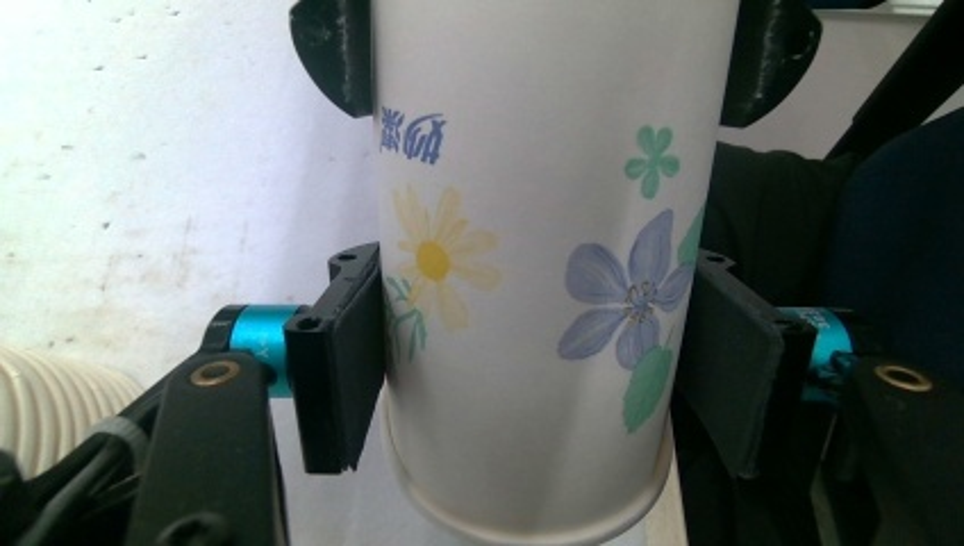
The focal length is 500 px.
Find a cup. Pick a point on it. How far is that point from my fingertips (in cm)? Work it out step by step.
Where the fingertips would meet: at (524, 305), depth ~ 11.4 cm
Cup: at (535, 283), depth ~ 6.9 cm
Ahead = object depth - fingertip depth = 6.9 - 11.4 = -4.5 cm
Right of the fingertips ~ -0.2 cm
Down from the fingertips ~ -0.6 cm
Straight-line distance = sqrt(ahead**2 + right**2 + down**2) = sqrt((-4.5)**2 + (-0.2)**2 + (-0.6)**2) = 4.5 cm
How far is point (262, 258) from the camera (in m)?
0.19
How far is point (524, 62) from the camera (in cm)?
5.8
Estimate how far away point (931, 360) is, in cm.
20.6
